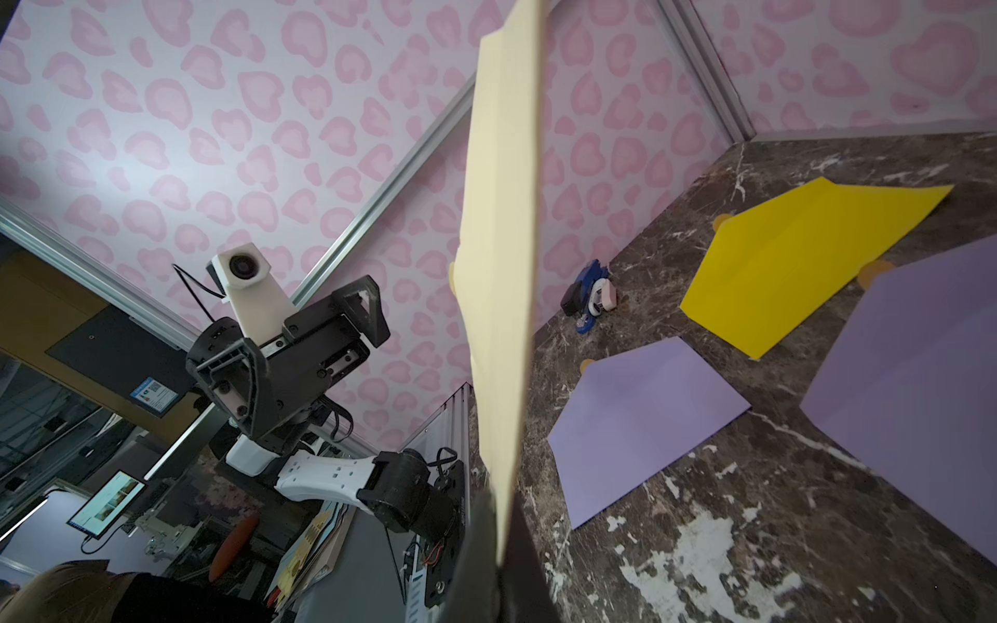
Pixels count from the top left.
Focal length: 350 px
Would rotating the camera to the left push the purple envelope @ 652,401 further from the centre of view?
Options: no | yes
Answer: yes
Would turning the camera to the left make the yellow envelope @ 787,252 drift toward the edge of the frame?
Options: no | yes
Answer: yes
